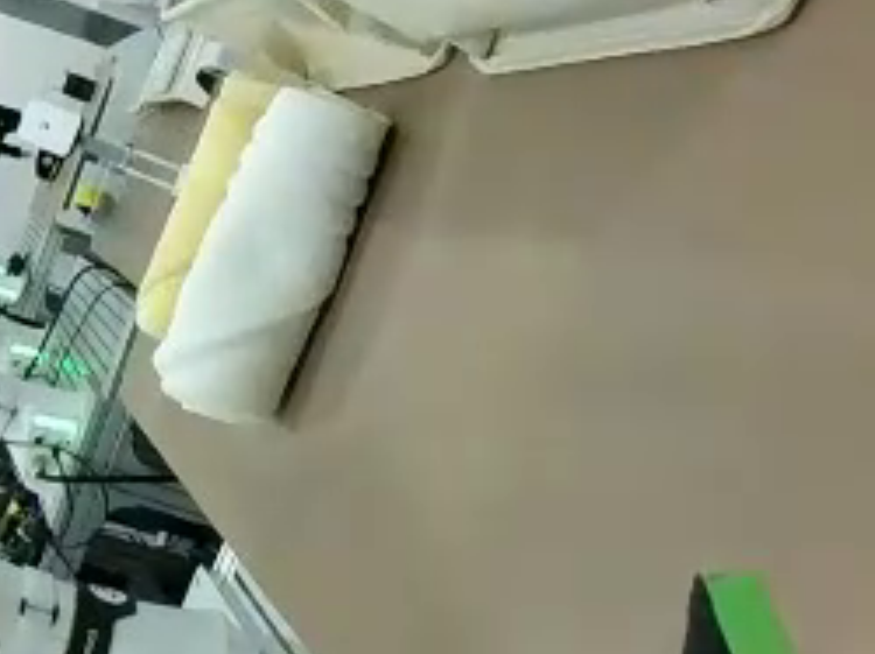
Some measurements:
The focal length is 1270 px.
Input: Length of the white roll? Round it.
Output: 21 centimeters.
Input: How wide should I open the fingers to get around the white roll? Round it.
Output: 8 centimeters.
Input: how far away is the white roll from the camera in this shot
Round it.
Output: 75 centimeters.
